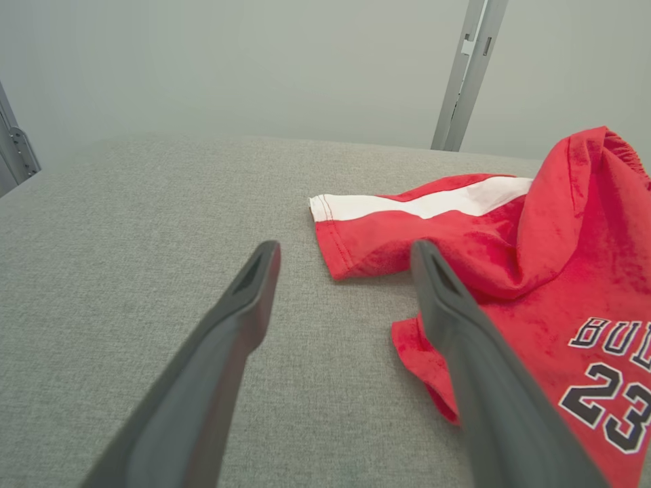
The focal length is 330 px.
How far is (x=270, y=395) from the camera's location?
18.3cm

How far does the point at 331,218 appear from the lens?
278 millimetres

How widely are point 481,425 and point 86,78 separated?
35.42 inches

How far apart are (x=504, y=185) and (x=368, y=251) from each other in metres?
0.161

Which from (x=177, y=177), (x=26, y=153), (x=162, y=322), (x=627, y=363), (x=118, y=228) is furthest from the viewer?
(x=26, y=153)

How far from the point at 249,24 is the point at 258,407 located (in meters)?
0.689

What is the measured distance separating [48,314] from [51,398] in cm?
6.0

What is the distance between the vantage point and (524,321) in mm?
188

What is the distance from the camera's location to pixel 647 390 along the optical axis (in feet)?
0.489

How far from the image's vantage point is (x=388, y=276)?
249 millimetres

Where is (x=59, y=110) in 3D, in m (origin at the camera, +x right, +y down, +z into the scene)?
(-0.593, -0.299, 0.713)

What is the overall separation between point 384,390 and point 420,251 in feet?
0.392

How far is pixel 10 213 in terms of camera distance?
11.65 inches

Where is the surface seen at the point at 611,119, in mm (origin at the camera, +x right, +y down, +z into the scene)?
(682, -297, 747)

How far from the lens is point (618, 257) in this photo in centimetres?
19.7

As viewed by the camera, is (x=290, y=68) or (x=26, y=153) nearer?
(x=290, y=68)

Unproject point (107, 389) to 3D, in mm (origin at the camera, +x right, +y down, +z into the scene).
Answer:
(-118, 79, 178)

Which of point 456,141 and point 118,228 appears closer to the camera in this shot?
point 118,228

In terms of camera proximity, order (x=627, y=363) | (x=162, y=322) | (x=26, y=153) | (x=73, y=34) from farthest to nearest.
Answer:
(x=26, y=153)
(x=73, y=34)
(x=162, y=322)
(x=627, y=363)

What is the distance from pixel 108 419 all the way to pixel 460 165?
0.432 meters

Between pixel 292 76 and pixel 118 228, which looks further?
pixel 292 76

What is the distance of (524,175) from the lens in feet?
1.375

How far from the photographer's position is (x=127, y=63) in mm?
660
